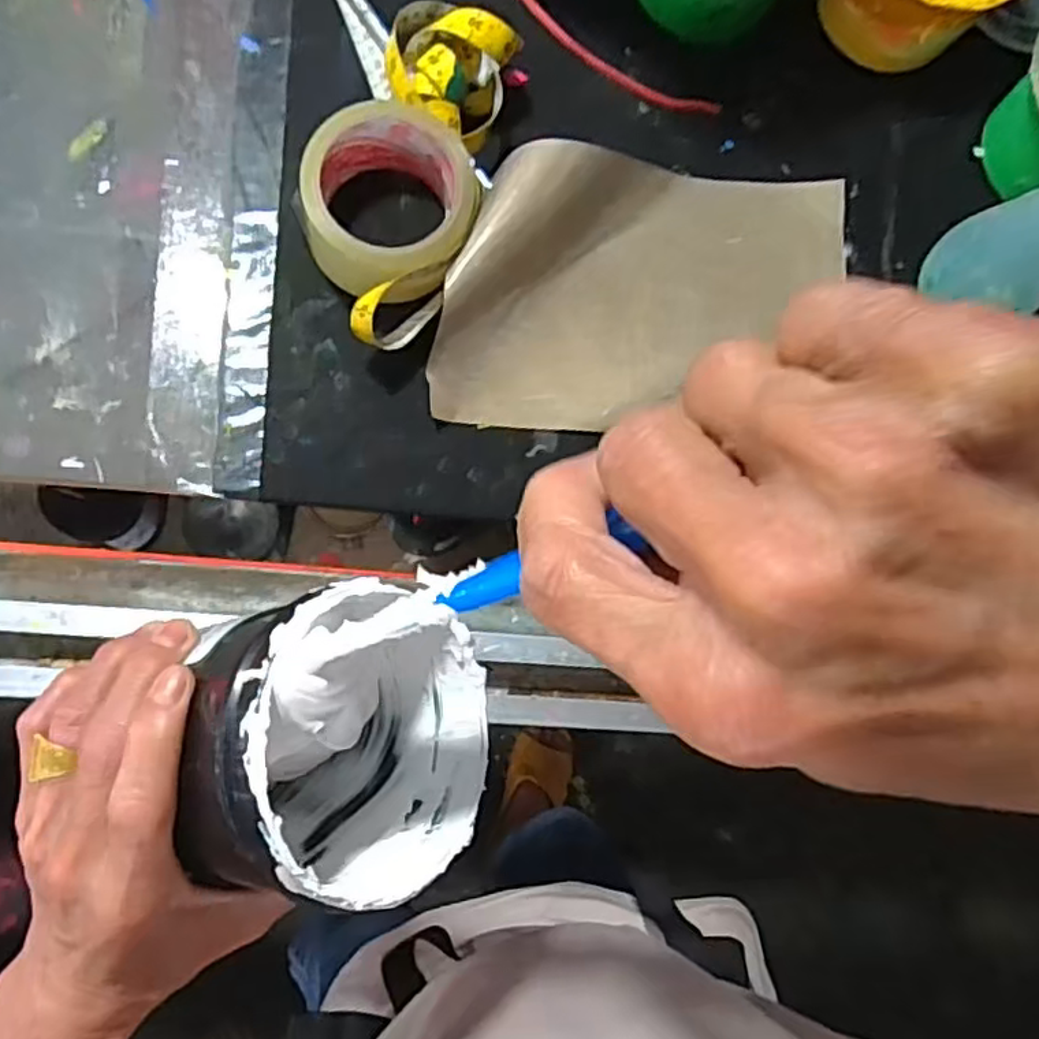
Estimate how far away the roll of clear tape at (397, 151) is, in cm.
47.5
